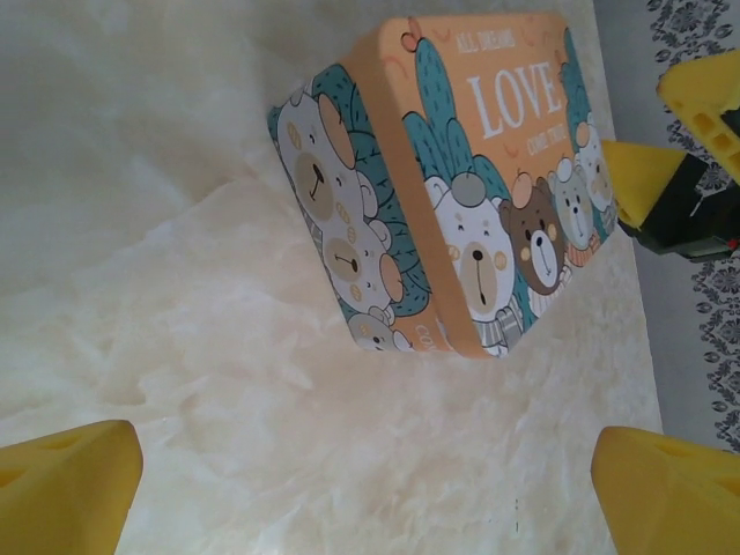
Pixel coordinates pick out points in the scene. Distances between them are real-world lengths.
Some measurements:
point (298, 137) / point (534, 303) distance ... 4.8 in
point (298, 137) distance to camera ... 7.5 in
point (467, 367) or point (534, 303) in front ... point (534, 303)
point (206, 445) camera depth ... 6.6 in
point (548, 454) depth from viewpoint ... 13.2 in
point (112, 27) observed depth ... 6.3 in
